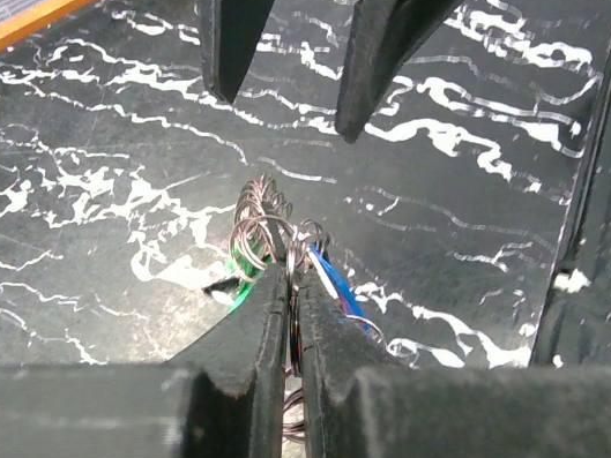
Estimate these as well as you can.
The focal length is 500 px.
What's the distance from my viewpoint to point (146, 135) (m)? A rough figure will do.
0.34

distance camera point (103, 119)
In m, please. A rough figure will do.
0.35

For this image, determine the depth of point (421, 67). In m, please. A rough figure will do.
0.35

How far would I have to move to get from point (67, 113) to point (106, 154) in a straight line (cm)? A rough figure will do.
6

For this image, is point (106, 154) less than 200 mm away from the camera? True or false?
false

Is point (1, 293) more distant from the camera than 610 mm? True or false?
false

